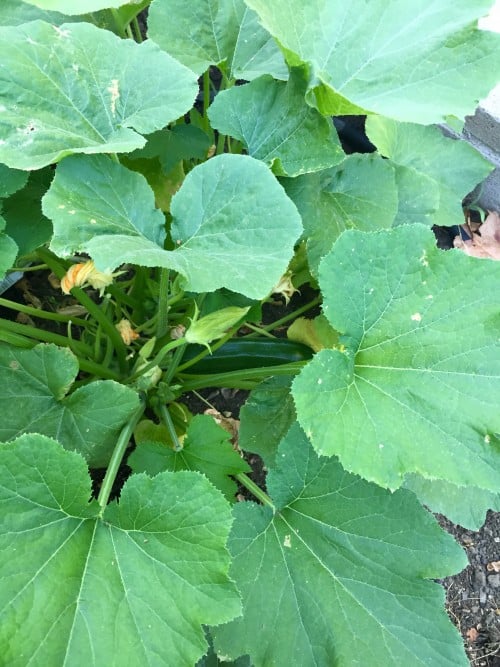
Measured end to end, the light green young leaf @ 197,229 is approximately 10.8 inches.
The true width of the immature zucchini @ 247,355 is 1.7 inches.
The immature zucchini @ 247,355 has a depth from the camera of 52.6 inches.
